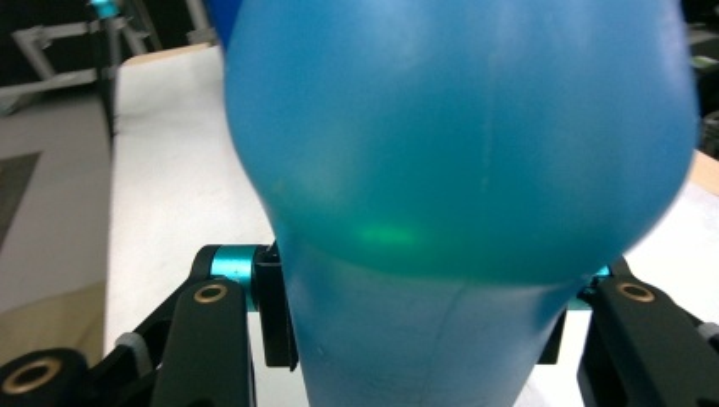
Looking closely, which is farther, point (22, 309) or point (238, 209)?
point (22, 309)

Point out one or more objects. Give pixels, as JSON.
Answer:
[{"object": "bottle", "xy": [458, 144]}]

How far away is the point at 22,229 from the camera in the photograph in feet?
4.100

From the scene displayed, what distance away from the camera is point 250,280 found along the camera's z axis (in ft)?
0.269

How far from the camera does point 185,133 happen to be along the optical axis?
42.7 cm

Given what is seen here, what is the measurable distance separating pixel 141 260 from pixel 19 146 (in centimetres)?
188.4

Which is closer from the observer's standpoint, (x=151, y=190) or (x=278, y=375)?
(x=278, y=375)

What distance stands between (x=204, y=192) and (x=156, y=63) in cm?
33.6

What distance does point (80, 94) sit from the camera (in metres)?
1.967

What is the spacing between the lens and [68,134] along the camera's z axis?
1675 millimetres

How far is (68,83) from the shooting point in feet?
5.960

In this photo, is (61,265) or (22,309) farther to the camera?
(61,265)

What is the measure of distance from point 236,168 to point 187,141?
8.4 centimetres

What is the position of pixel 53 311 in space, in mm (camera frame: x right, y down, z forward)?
(-337, 119, 403)

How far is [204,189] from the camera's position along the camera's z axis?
356 mm

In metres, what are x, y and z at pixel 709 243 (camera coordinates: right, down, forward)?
(0.278, 0.032, 0.291)

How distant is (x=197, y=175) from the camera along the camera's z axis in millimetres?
372

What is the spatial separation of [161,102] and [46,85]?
188.0cm
